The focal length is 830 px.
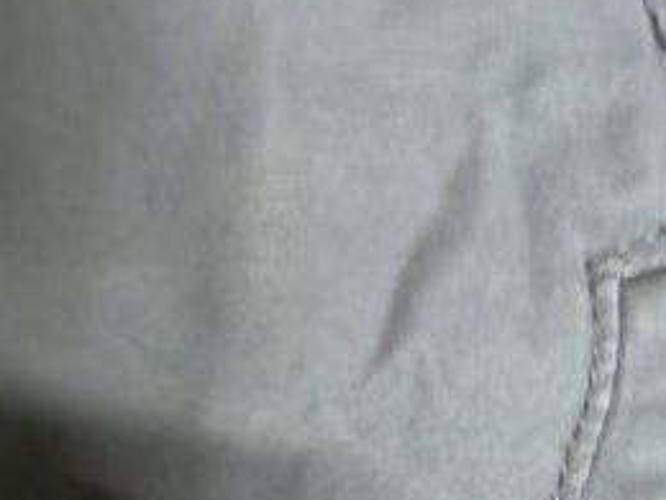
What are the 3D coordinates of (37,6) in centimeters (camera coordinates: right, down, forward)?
(-3.7, -3.1, 10.2)

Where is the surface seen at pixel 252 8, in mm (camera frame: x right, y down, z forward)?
(-12, -33, 116)

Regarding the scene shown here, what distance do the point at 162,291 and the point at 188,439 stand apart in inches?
0.72

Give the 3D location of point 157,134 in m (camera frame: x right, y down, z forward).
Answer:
(-0.023, -0.015, 0.106)

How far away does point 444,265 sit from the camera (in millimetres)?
120

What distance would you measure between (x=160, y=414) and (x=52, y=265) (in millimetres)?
22

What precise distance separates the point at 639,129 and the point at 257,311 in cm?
7.3

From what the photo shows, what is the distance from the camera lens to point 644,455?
0.127 meters

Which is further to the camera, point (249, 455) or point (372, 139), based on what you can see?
point (372, 139)

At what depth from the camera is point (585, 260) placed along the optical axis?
0.130 metres

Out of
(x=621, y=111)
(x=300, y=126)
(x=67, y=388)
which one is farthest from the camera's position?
(x=621, y=111)

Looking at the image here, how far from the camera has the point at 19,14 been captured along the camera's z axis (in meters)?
0.100

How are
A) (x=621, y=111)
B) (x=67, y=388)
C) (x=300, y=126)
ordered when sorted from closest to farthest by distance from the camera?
(x=67, y=388) → (x=300, y=126) → (x=621, y=111)

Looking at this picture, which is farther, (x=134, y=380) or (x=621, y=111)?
(x=621, y=111)

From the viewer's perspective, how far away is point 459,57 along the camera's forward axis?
0.133 meters

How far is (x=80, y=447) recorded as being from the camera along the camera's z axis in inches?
3.60

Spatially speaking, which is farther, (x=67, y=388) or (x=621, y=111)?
(x=621, y=111)

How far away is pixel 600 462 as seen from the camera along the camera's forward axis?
124 mm

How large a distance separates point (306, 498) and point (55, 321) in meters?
0.037

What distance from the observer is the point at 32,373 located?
0.300ft

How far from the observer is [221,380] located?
0.327ft

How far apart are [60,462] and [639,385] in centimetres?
8.3

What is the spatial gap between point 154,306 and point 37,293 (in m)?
0.014
